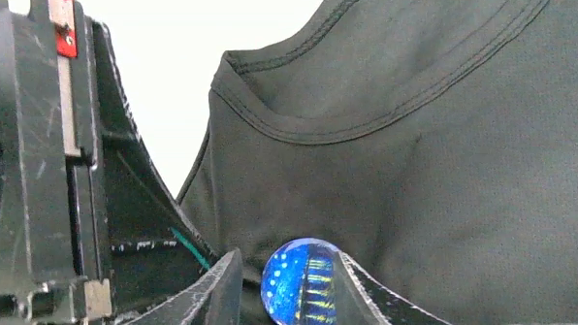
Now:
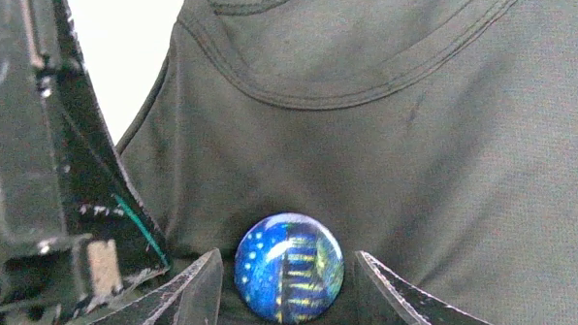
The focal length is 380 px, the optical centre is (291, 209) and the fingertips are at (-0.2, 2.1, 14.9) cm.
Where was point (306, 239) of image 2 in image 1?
[325, 262]
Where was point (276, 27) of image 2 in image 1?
[299, 75]
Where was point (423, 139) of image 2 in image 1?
[424, 160]
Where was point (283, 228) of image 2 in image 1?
[305, 251]
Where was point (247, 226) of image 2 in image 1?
[275, 248]
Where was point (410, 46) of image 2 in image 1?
[416, 74]
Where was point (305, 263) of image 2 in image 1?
[323, 283]
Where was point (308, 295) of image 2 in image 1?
[324, 312]
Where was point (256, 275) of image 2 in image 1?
[279, 290]
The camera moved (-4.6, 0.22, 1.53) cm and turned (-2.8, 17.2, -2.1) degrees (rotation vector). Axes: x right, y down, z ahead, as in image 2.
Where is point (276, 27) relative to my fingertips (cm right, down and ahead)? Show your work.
Same point in image 1: (299, 75)
Lens distortion: small
Without the rotation = (299, 75) rotated by (2.8, -17.2, 2.1) degrees = (187, 46)
Shift in x = 187 - 276 = -89 px
Pixels from centre = 187 - 291 = -104 px
Depth = (focal length * move right - pixels from centre * move ahead) / shift = (380 * (-4.6) - (-104) * 1.53) / (-89) = (-1748 - (-159.12)) / (-89) = -1588.88 / (-89) = 17.9 cm
Right of the camera = (x - centre x) * depth / focal length = (276 - 291) * 17.9 / 380 = -0.7 cm
Down from the camera = (y - centre y) * depth / focal length = (27 - 209) * 17.9 / 380 = -8.6 cm
From the fingertips = (right, down, depth) - fingertips = (-0.7, -8.6, 17.9) - (-0.2, 2.1, 14.9) = (-0.5, -10.7, 3.0) cm
Between the fingers? no
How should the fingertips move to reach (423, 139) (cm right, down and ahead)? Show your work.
Same point in image 1: (424, 160)
Lens distortion: small
Without the rotation = (424, 160) rotated by (2.8, -17.2, 2.1) degrees = (307, 147)
Shift in x = 307 - 423 = -116 px
Pixels from centre = 307 - 291 = 16 px
Depth = (focal length * move right - pixels from centre * move ahead) / shift = (380 * (-4.6) - 16 * 1.53) / (-116) = (-1748 - 24.48) / (-116) = -1772.48 / (-116) = 15.3 cm
Right of the camera = (x - centre x) * depth / focal length = (423 - 291) * 15.3 / 380 = 5.3 cm
Down from the camera = (y - centre y) * depth / focal length = (139 - 209) * 15.3 / 380 = -2.8 cm
From the fingertips = (right, down, depth) - fingertips = (5.3, -2.8, 15.3) - (-0.2, 2.1, 14.9) = (5.5, -4.9, 0.4) cm
Between the fingers? no
